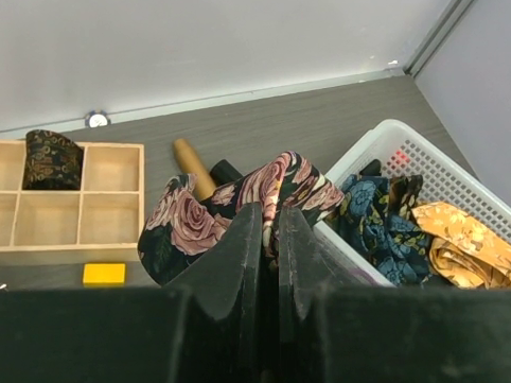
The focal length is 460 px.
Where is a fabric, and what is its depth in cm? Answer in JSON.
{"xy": [473, 257], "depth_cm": 70.8}
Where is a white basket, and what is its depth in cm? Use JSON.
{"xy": [392, 144], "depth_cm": 77.6}
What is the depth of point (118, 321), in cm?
3.3
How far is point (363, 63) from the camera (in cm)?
94.6
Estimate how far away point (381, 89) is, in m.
0.955
